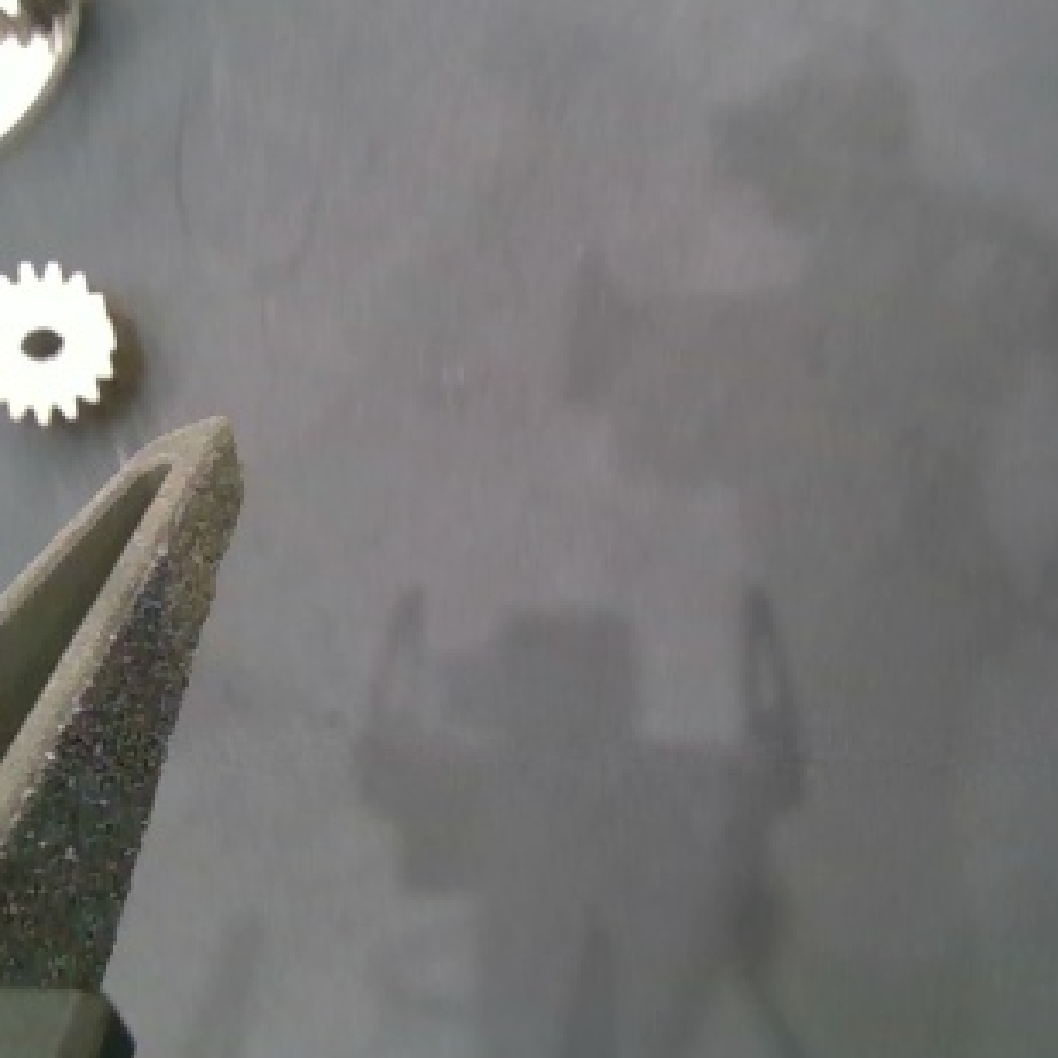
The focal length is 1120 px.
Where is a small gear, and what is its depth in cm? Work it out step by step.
Position in the image: (42, 331)
Edges: (18, 272), (65, 415)
Size in pixels = sqrt((65 - 18)^2 + (415 - 272)^2) = 151 px
Real size: about 4.5 cm
Depth = focal length * real size / size in pixels = 1120 * 4.5 / 151 = 33.4 cm
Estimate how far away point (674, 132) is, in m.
0.353
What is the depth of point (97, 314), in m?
0.322
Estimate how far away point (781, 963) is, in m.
0.335
